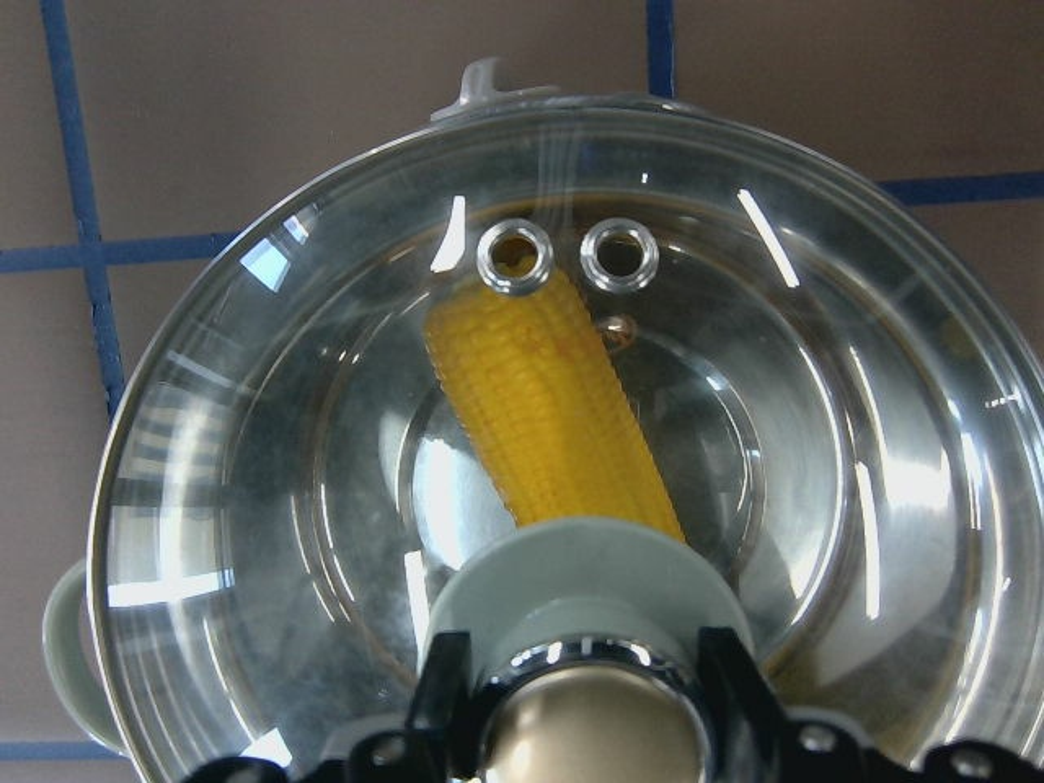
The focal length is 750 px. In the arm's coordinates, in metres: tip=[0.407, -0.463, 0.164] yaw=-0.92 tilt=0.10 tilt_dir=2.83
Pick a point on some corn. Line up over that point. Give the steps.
Corn: pixel (530, 384)
Where the gripper would land: (582, 669)
Gap right in the picture ≈ -0.016 m
Gap up in the picture ≈ 0.052 m
Picture right, in the arm's axes = (cos(yaw), sin(yaw)) = (cos(-0.92), sin(-0.92)) = (0.606, -0.796)
Picture up, in the arm's axes = (-sin(yaw), cos(yaw)) = (0.796, 0.606)
Move = gap right × picture right + gap up × picture up = -0.016 × (0.606, -0.796) + 0.052 × (0.796, 0.606) = (0.032, 0.044) m
New position = tip + move = (0.407, -0.463) + (0.032, 0.044) = (0.439, -0.419) m
Length of the move = √(0.032² + 0.044²) = 0.054 m
Lined up before the move (within 0.02 m)? 0.054 ≥ 0.02, so no
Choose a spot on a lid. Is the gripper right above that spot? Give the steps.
Lid: pixel (832, 395)
Where the gripper would land: (582, 669)
Gap right in the picture ≈ 0.080 m
Gap up in the picture ≈ 0.044 m
Picture right, in the arm's axes = (cos(yaw), sin(yaw)) = (cos(-0.92), sin(-0.92)) = (0.606, -0.796)
Picture up, in the arm's axes = (-sin(yaw), cos(yaw)) = (0.796, 0.606)
Move = gap right × picture right + gap up × picture up = 0.080 × (0.606, -0.796) + 0.044 × (0.796, 0.606) = (0.084, -0.037) m
New position = tip + move = (0.407, -0.463) + (0.084, -0.037) = (0.491, -0.500) m
Length of the move = √(0.084² + (-0.037)²) = 0.092 m
Lined up (within 0.02 m)? 0.092 ≥ 0.02, so no
